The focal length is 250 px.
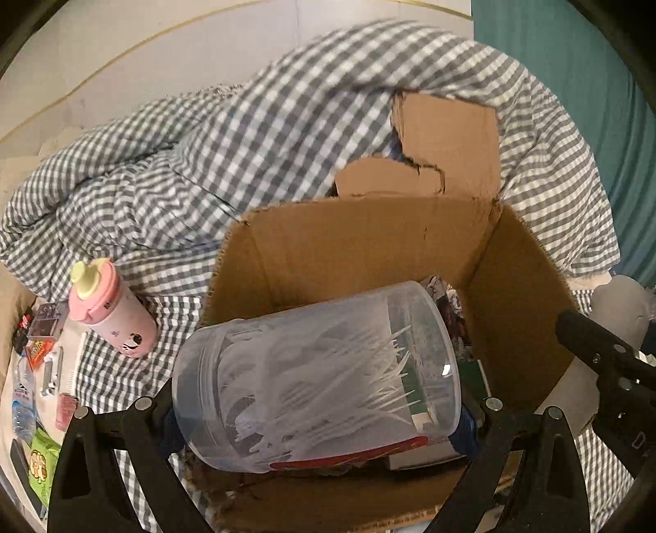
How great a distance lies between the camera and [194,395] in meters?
0.07

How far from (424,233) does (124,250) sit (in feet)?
1.33

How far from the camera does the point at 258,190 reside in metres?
0.23

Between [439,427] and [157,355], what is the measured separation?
14.02 inches

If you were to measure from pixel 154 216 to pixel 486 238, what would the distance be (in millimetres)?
390

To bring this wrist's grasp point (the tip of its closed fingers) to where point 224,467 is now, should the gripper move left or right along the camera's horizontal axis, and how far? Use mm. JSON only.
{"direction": "left", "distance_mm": 34}

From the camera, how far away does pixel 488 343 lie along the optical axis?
25.0 centimetres

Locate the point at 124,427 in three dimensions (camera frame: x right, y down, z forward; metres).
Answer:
(-0.059, 0.045, 0.051)

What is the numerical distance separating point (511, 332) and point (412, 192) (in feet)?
0.60

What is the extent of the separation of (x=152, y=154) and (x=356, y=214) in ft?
1.10

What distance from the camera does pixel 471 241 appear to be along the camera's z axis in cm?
24.6

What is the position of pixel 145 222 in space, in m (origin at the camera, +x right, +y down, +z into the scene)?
(-0.213, -0.072, 0.254)

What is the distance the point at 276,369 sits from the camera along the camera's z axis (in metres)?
0.07

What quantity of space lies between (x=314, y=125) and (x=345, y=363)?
8.00 inches

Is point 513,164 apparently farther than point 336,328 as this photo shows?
Yes

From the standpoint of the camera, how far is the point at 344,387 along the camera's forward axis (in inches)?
2.73

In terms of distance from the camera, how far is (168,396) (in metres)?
0.07

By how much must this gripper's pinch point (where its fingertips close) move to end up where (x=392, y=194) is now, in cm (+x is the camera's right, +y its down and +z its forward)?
(7.0, -11.5, 8.6)

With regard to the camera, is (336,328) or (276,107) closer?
(336,328)

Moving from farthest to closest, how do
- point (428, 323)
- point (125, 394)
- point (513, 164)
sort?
point (125, 394) → point (513, 164) → point (428, 323)

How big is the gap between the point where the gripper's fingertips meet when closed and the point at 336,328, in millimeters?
54

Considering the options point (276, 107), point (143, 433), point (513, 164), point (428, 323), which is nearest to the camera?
point (143, 433)

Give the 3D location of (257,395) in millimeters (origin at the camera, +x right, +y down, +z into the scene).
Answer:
(-19, 35, 71)

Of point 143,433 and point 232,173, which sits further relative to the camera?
point 232,173

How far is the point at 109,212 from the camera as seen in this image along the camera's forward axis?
26.2cm

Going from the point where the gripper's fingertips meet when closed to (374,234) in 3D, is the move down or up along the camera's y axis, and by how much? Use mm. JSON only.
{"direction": "up", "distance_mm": 80}

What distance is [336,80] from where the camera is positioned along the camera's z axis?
6.34 inches
